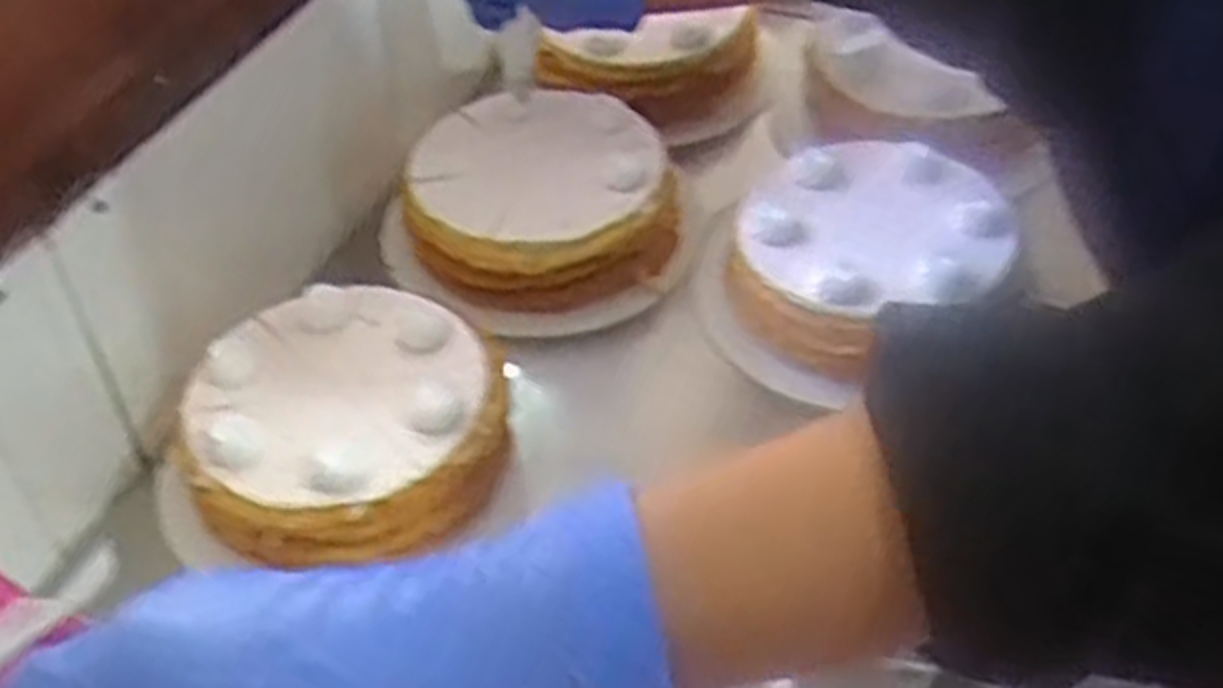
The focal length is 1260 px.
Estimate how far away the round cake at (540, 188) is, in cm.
83.0
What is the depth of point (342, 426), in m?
0.661
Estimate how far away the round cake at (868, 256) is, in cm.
75.8
